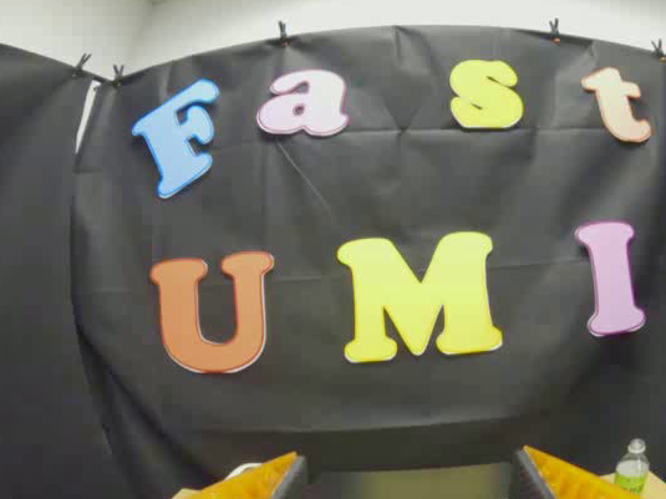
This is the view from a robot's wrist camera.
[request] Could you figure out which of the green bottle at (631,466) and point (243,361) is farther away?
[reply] Farther: point (243,361)
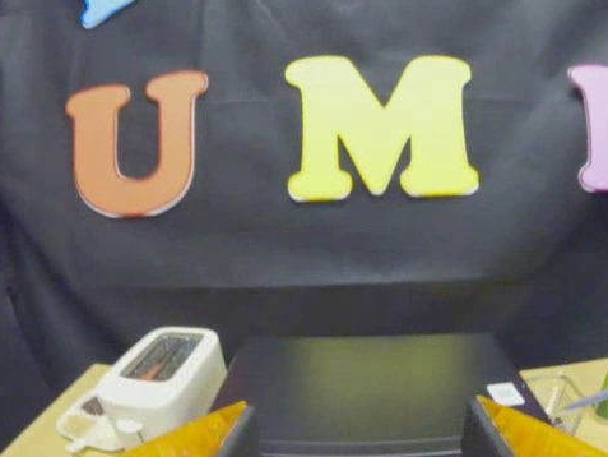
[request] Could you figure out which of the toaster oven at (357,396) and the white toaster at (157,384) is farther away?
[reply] Farther: the white toaster
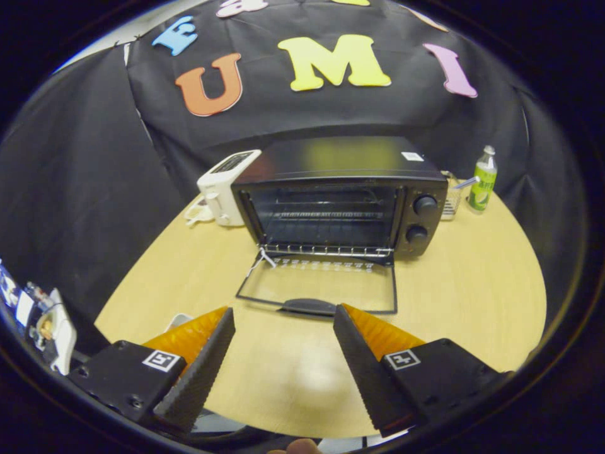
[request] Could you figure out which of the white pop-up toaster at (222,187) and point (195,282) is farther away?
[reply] Farther: the white pop-up toaster at (222,187)
